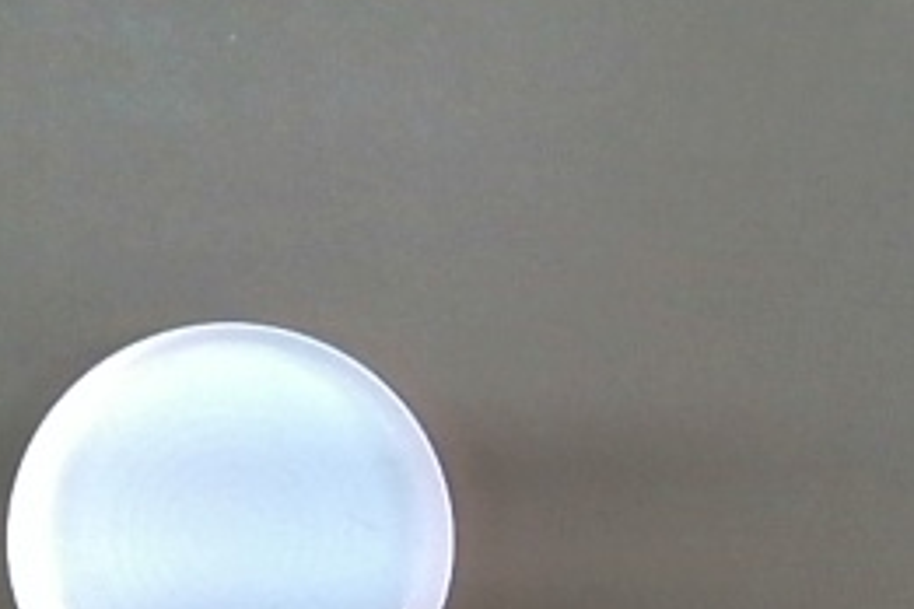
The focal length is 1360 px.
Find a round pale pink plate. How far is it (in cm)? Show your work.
Location: (229, 540)
Edge pixels: (8, 540), (453, 540)
Size in the image = 453 - 8 = 445 px
Real size: about 18.4 cm
Distance from the camera = focal length * real size / size in the image = 1360 * 18.4 / 445 = 56.2 cm
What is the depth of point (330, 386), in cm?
56.2
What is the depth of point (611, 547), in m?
0.582
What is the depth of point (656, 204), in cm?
56.5
